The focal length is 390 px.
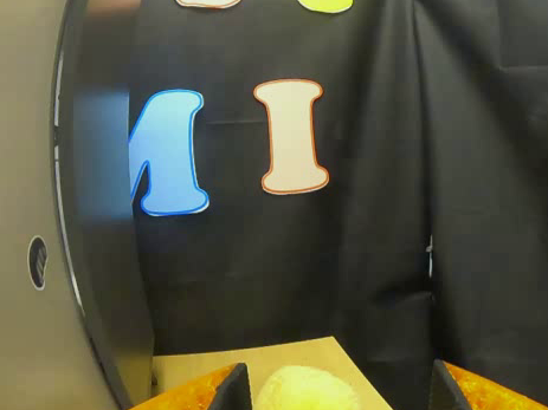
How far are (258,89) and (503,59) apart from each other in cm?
53.4

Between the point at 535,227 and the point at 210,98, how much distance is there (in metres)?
0.723

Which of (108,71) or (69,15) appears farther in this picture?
(108,71)

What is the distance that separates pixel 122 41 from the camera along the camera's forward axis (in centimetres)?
47.0

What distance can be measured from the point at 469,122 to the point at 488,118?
1.72 inches

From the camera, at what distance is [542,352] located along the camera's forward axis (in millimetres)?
584

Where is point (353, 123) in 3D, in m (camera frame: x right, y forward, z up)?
(0.177, 0.833, 0.214)

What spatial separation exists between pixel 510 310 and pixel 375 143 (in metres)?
0.521

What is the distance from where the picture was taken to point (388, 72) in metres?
0.828

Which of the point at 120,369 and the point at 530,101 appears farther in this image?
the point at 530,101

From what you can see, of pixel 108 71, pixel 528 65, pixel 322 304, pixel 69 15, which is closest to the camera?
pixel 69 15

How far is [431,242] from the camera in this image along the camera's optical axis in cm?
79.1

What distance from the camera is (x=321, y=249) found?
80.8cm

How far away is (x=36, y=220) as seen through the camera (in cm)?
25.5

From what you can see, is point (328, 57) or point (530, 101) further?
point (328, 57)

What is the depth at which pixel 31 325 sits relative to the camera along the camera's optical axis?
8.52 inches

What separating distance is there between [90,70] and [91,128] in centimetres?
6.9

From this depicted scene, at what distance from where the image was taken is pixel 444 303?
2.509ft

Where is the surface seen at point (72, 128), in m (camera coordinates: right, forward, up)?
(-0.182, 0.296, 0.076)

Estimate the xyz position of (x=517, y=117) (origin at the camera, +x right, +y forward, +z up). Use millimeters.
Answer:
(486, 631, 210)

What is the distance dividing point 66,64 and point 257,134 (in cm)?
51.0

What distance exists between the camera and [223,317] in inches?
29.35

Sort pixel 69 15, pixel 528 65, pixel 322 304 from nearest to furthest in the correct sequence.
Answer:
pixel 69 15 → pixel 528 65 → pixel 322 304
